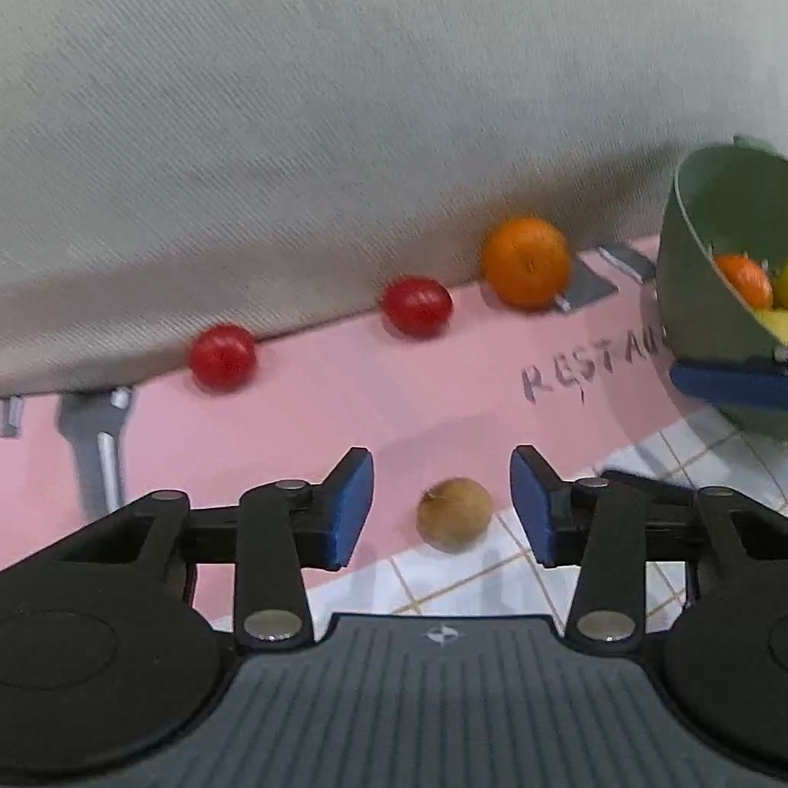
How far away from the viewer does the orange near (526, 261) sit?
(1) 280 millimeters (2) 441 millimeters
1

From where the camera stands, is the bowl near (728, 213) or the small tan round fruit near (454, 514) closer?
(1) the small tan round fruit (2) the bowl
1

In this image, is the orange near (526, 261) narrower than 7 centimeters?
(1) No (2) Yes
2

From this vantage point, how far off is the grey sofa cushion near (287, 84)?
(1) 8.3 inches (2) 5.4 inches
1

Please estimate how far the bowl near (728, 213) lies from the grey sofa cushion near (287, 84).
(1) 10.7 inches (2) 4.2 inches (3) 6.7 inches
1

